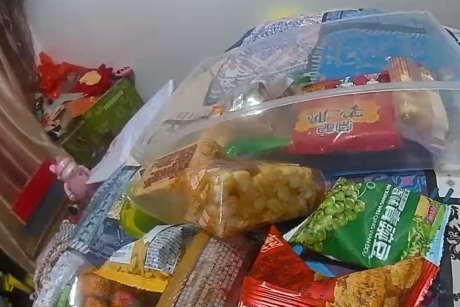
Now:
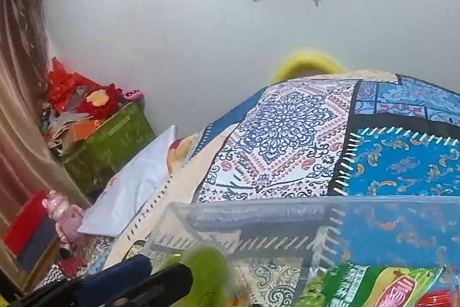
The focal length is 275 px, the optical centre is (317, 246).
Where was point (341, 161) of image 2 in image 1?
[316, 47]
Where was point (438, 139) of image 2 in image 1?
[387, 32]
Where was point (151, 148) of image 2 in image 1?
[153, 101]
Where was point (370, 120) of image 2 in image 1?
[337, 27]
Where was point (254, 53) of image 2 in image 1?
[236, 18]
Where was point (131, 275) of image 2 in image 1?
moved
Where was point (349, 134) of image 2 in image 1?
[321, 36]
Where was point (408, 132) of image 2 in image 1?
[364, 30]
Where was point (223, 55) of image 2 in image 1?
[207, 23]
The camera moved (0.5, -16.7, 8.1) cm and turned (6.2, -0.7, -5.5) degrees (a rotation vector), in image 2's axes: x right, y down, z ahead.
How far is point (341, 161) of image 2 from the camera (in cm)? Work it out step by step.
Same point in image 1: (316, 47)
Lens distortion: too large to triangulate
Depth by eye ≈ 27.7 cm
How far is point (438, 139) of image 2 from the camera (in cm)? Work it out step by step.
Same point in image 1: (387, 32)
Lens distortion: too large to triangulate
Depth by eye ≈ 28.2 cm
